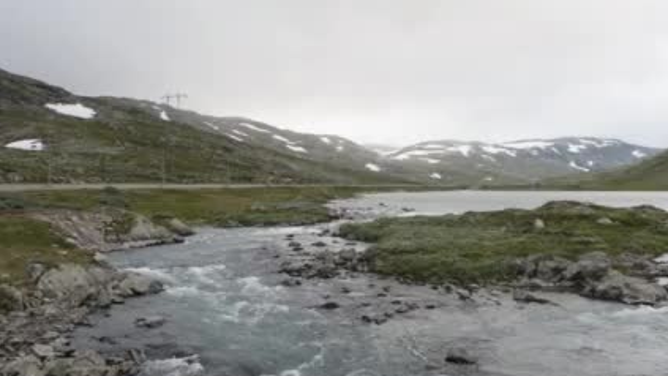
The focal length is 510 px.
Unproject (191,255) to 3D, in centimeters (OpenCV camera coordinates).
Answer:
(-1439, 686, 5122)

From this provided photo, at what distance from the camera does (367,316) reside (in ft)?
100

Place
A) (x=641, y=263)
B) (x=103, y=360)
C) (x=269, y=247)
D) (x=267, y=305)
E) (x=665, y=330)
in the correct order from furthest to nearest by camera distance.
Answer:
(x=269, y=247) > (x=641, y=263) > (x=267, y=305) > (x=665, y=330) > (x=103, y=360)

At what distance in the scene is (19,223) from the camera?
160 ft

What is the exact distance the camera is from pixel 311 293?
36.7m

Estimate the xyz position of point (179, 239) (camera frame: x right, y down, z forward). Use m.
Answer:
(-18.66, 6.26, 61.05)

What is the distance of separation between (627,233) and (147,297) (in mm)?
49631

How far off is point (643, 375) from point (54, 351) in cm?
2582

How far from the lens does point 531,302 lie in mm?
33265

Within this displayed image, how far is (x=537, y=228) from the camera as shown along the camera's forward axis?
57.7 meters

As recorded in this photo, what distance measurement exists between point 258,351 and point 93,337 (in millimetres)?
8686

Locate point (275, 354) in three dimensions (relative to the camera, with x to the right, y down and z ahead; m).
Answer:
(-2.85, 8.14, 24.43)

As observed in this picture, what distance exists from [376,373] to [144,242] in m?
42.6

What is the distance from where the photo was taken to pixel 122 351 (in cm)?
2388

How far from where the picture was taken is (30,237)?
45.9 meters

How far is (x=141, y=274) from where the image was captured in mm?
40622

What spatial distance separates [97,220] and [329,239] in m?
28.0

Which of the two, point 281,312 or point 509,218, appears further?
point 509,218

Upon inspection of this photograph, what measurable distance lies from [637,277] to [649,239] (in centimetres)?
1751

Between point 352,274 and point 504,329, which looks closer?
point 504,329

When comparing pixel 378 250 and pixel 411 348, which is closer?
pixel 411 348

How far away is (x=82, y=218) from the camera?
58453 mm

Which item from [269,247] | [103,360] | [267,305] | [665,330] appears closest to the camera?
[103,360]
